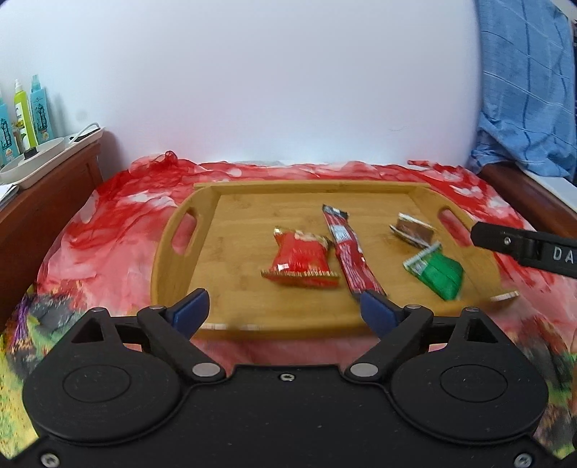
In this picture, how far from the camera is the spot at pixel (82, 159)? Round it. Reply in plain English.
=> The spot at pixel (82, 159) lies at roughly 0.43 metres from the camera.
Do you think the spot at pixel (437, 196) or the spot at pixel (324, 80) is closer to the camera? Reply in plain English.
=> Of the spot at pixel (437, 196) and the spot at pixel (324, 80), nearest the camera position is the spot at pixel (437, 196).
what is distance of the spot at pixel (507, 138) to the camera
Round it. Reply in plain English.
=> In camera coordinates, the spot at pixel (507, 138) has a depth of 0.46 metres.
Seen from the camera, which is farther off, the spot at pixel (242, 98) or the spot at pixel (305, 266)? Reply in plain English.
=> Out of the spot at pixel (242, 98) and the spot at pixel (305, 266), the one further from the camera is the spot at pixel (242, 98).
Estimate the camera's range to the spot at pixel (199, 151). Round it. Reply in plain English.
=> From the lens, the spot at pixel (199, 151) is about 0.59 metres away.
